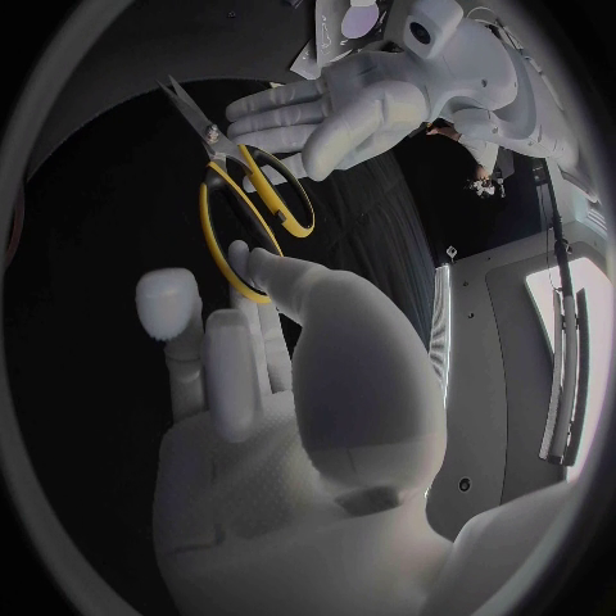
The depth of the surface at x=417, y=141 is 172 centimetres.
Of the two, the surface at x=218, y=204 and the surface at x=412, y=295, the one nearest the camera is the surface at x=218, y=204.
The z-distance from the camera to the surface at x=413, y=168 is 195 centimetres.
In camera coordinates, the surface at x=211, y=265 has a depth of 40 centimetres.
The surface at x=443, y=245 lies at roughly 216 centimetres from the camera.
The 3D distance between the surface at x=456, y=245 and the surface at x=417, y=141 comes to 138 centimetres.
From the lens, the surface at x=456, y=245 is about 201 centimetres away.
